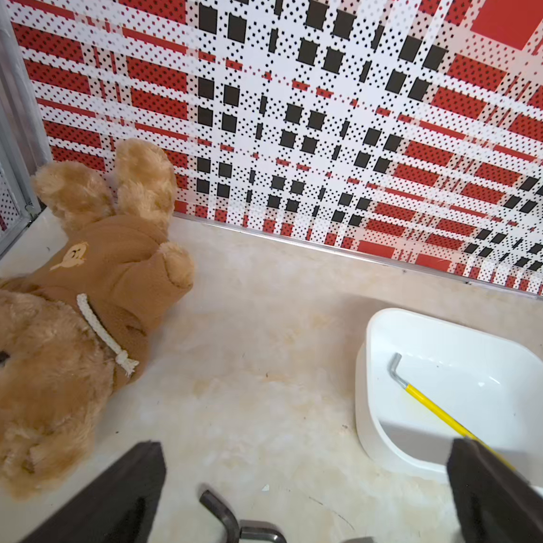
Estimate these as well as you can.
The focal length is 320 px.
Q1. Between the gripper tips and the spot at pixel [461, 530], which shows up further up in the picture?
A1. the gripper tips

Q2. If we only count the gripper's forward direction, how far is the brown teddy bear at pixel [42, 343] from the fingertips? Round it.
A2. about 0.12 metres

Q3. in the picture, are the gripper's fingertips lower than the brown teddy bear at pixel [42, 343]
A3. yes

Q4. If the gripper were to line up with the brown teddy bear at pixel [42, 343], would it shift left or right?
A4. left

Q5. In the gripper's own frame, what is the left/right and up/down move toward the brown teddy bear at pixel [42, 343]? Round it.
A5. left by 0.19 metres / down by 0.06 metres

